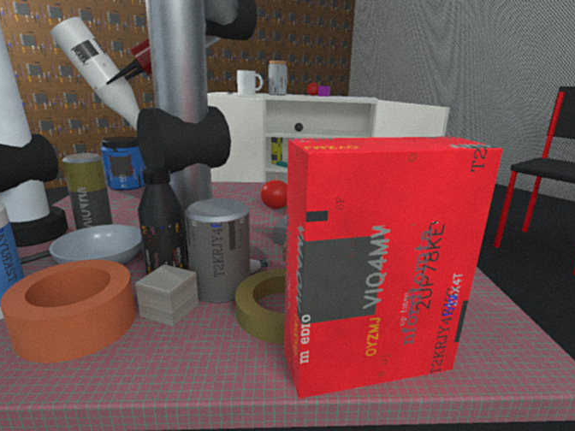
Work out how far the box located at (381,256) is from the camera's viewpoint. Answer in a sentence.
From where the picture was taken, the box located at (381,256) is about 27.7 cm away.
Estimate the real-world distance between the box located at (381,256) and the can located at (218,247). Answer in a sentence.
The distance from the box located at (381,256) to the can located at (218,247) is 19.8 cm.
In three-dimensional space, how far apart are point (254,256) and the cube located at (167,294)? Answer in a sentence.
The direct distance between point (254,256) and the cube located at (167,294) works out to 18.7 cm.
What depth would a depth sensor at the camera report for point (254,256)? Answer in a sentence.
The camera depth at point (254,256) is 55.2 cm.
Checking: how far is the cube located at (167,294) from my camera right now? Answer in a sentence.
From the lens, the cube located at (167,294) is about 38.2 cm away.
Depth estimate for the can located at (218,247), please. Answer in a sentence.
The z-distance from the camera to the can located at (218,247) is 40.9 cm.
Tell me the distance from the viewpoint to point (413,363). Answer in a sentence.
The camera depth at point (413,363) is 32.6 cm.
